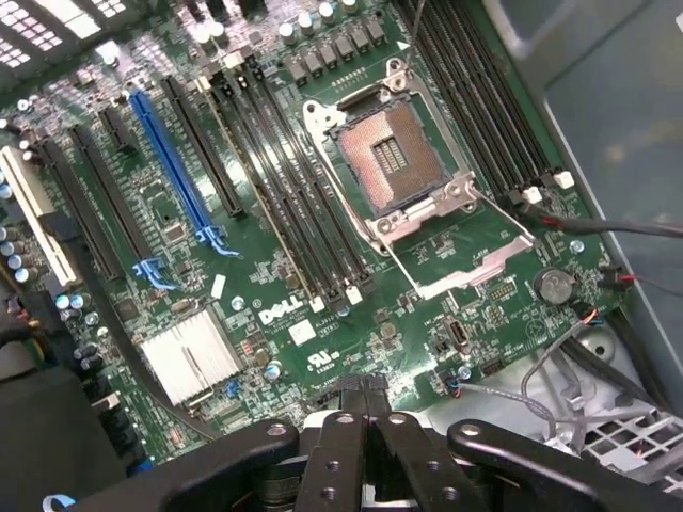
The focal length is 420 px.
**Which object has the greater depth, the round coin battery near (x=554, y=285) or the spot at pixel (x=46, y=451)? Tell me briefly.**
The round coin battery near (x=554, y=285), by depth.

**How far does the camera sit from the ribbed silver heatsink near (x=193, y=358) (metres)? Round it. Tell me briefly.**
Depth: 0.24 meters.

**Could you estimate how far the spot at pixel (x=395, y=397) is from the camera (metres)? Round it. Answer in a sentence.**
That's 0.25 meters.

**Give me the range from the camera to the spot at pixel (x=342, y=94). Report lengths in metres. Round it. Tell me briefly.**
About 0.25 meters from the camera.

**Estimate the camera's range to the spot at pixel (x=326, y=90). Report lengths in metres. Round it. Tell me briefly.**
Roughly 0.25 meters from the viewpoint.

